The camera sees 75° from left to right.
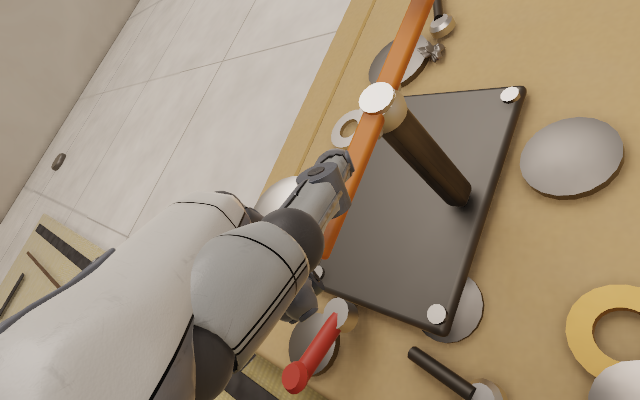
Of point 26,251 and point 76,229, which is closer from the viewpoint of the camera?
point 76,229

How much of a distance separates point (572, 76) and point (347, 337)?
311mm

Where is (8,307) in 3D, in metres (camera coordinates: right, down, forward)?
(-0.932, 0.322, 1.239)

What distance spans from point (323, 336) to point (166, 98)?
1068mm

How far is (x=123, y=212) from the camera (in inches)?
40.95

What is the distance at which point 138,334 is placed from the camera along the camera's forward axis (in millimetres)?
78

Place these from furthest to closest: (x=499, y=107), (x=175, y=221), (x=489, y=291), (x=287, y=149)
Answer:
1. (x=287, y=149)
2. (x=499, y=107)
3. (x=489, y=291)
4. (x=175, y=221)

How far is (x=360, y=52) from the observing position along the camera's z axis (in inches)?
23.25

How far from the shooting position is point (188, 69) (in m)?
1.217

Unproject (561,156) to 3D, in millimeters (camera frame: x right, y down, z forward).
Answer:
(192, -35, 329)

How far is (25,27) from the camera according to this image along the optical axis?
1.905 m

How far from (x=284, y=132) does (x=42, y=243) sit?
103.3cm

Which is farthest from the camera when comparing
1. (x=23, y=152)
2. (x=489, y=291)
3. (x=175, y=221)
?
(x=23, y=152)

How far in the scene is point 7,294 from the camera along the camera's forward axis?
4.282 feet

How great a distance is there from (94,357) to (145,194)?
101.0 cm

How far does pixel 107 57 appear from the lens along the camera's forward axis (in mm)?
2094

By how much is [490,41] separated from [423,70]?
3.06 inches

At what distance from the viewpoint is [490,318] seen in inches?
12.56

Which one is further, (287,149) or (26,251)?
(26,251)

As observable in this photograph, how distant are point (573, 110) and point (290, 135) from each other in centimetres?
36.6

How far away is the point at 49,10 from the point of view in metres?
1.960

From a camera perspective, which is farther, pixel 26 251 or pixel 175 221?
pixel 26 251

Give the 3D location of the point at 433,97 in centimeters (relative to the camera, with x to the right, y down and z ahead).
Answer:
(12.1, -10.9, 44.2)
